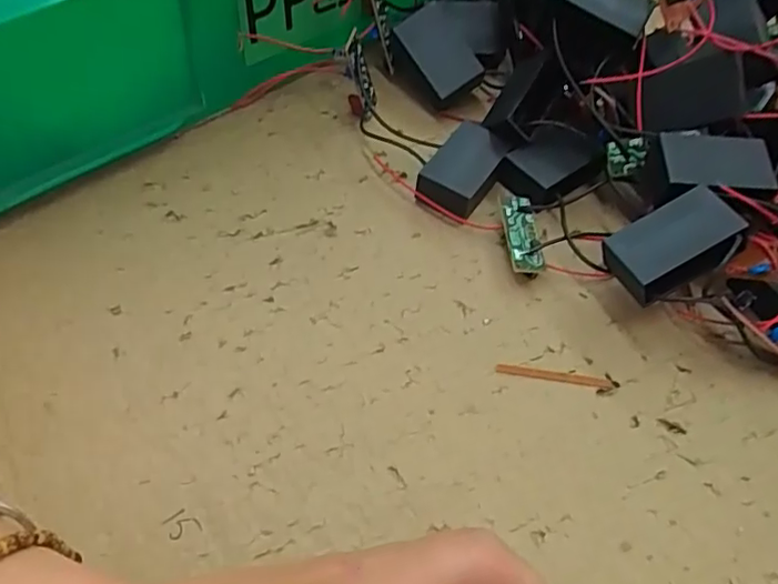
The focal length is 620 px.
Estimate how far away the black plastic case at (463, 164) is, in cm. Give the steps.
Opposite edges: (489, 130), (435, 203)
Physical size ≈ 4.4 cm
Size in pixels = √((489 - 435)² + (203 - 130)²) = 91 px
Distance = focal length · physical size / size in pixels = 620 · 4.4 / 91 = 30.0 cm
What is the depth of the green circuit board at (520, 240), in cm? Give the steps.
Opposite edges: (512, 195), (530, 276)
Physical size ≈ 3.8 cm
Size in pixels = √((530 - 512)² + (276 - 195)²) = 83 px
Distance = focal length · physical size / size in pixels = 620 · 3.8 / 83 = 28.4 cm
